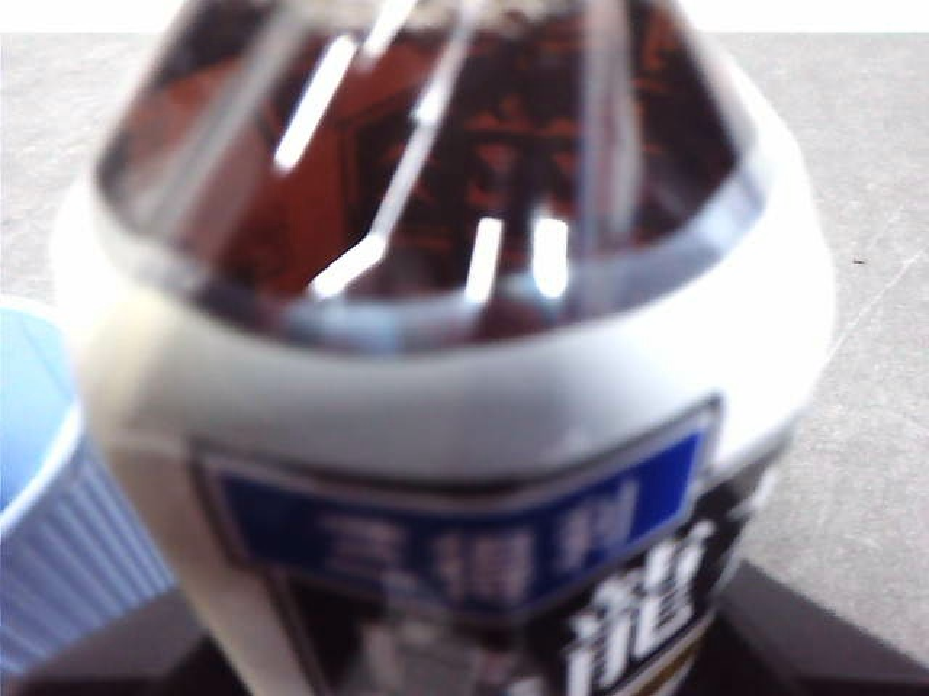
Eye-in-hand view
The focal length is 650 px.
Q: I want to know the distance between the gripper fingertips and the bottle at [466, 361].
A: 2.9 cm
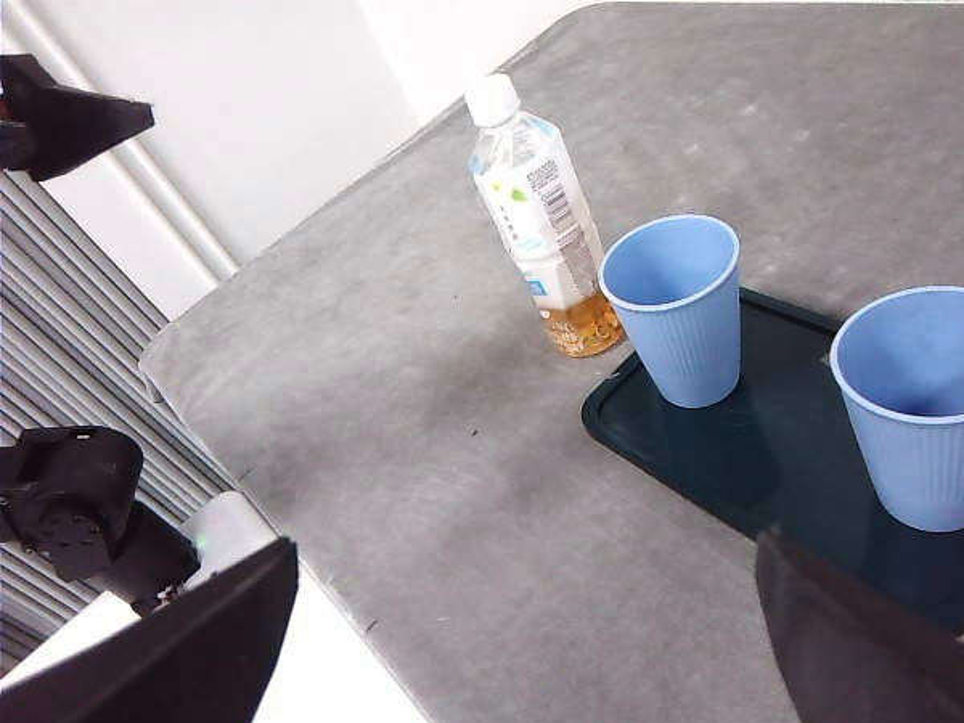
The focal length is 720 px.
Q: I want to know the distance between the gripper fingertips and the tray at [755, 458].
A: 34.6 cm
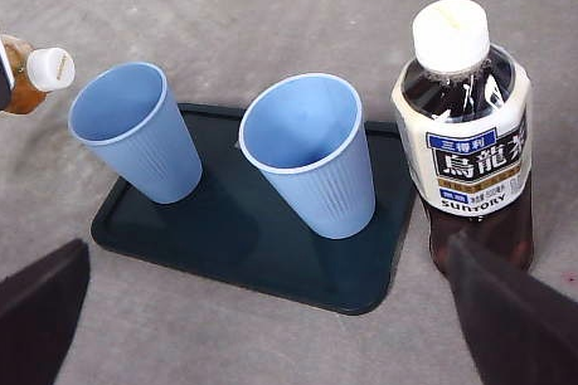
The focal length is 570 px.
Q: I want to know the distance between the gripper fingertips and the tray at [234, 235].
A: 33.3 cm
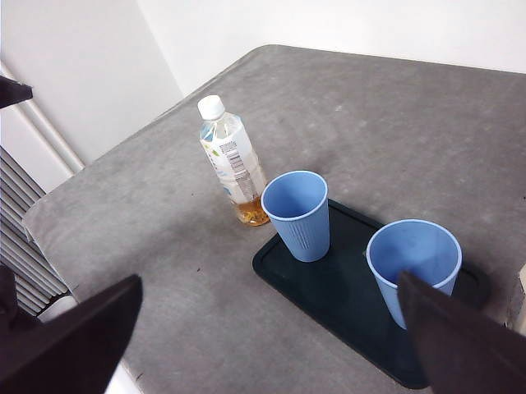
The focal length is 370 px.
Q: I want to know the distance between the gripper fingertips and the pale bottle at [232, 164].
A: 37.3 cm
